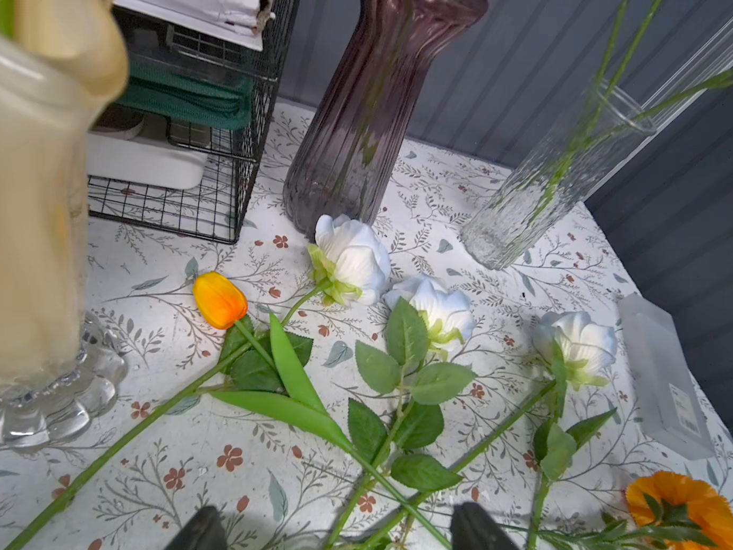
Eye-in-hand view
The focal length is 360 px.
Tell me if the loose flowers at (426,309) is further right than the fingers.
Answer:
yes
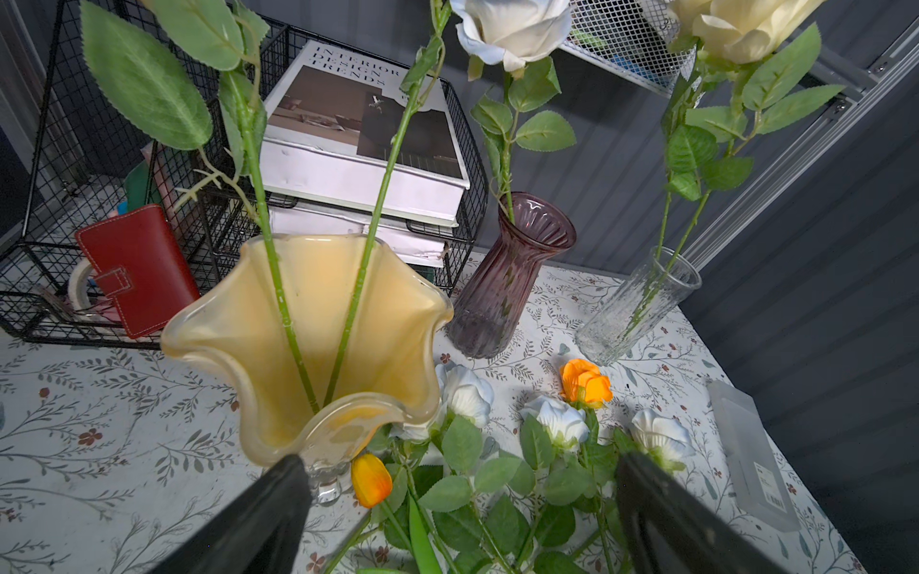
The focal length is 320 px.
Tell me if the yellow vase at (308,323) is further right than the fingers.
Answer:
no
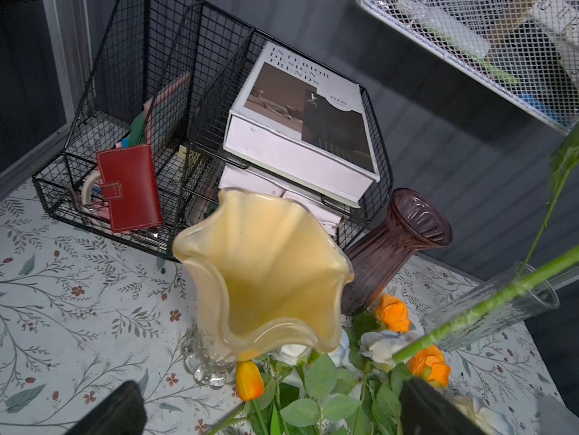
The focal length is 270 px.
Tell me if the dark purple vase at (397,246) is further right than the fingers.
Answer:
yes
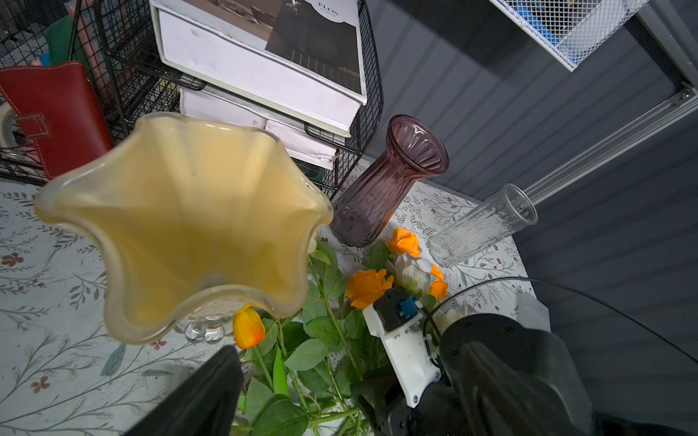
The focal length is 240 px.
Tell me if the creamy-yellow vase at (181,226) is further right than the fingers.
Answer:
no
